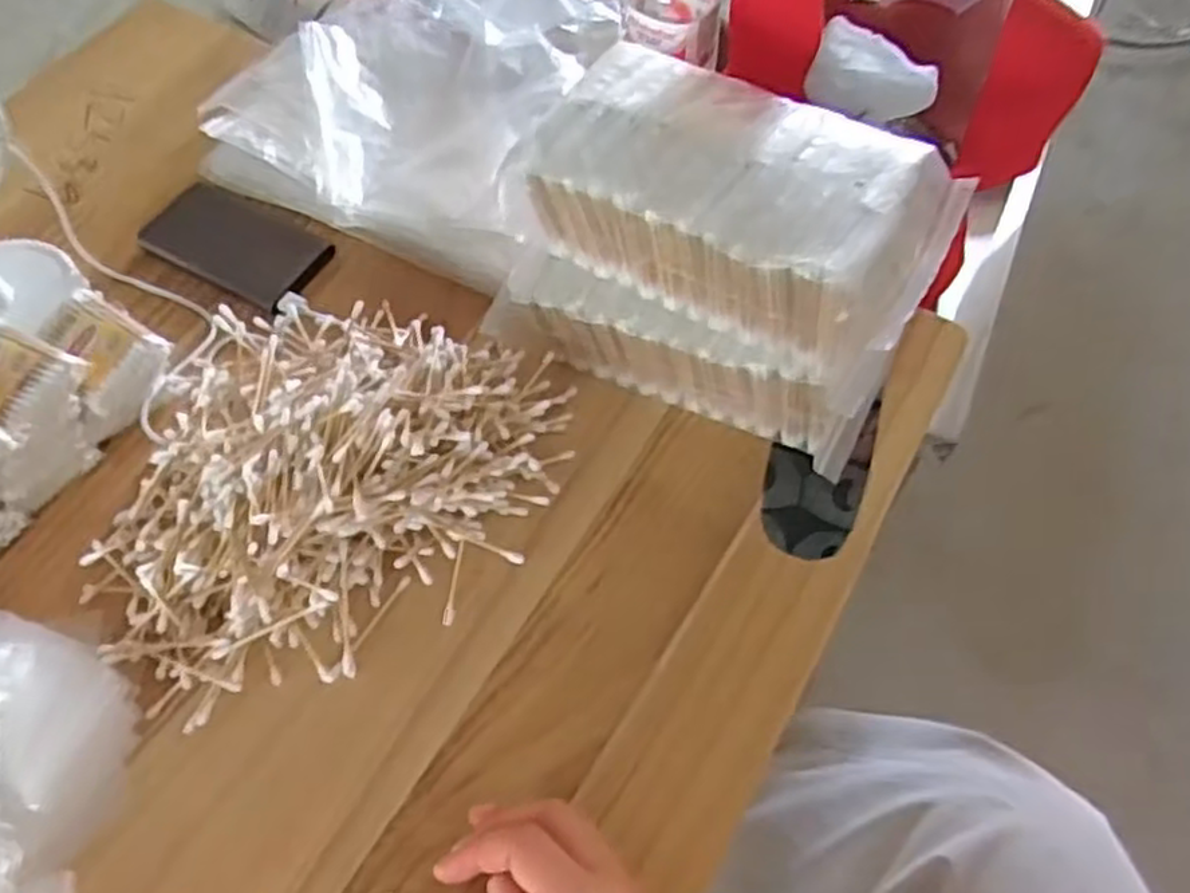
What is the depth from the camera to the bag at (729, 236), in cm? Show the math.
Opposite edges: (511, 152), (907, 324)
True size across the line of sight ≈ 25.8 cm
Apparent size = sqrt((907 - 511)^2 + (324 - 152)^2) = 432 px
Focal length ≈ 920 px
Distance = focal length * true size / apparent size = 920 * 25.8 / 432 = 54.9 cm
